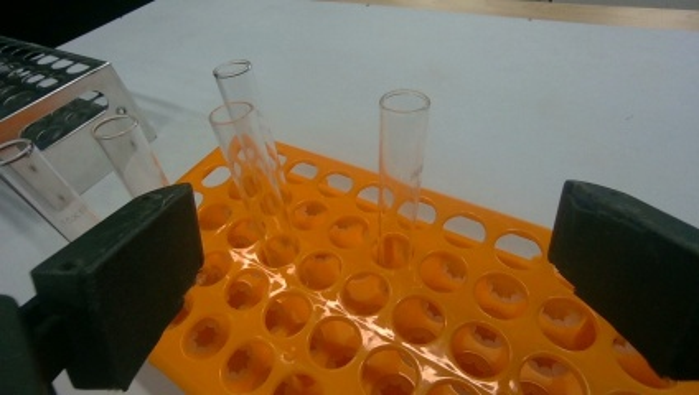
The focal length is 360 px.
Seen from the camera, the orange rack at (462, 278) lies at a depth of 14 centimetres.
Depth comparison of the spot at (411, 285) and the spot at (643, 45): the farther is the spot at (643, 45).
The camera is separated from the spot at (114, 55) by 47 centimetres.
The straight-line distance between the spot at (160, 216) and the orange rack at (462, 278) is 11 centimetres.
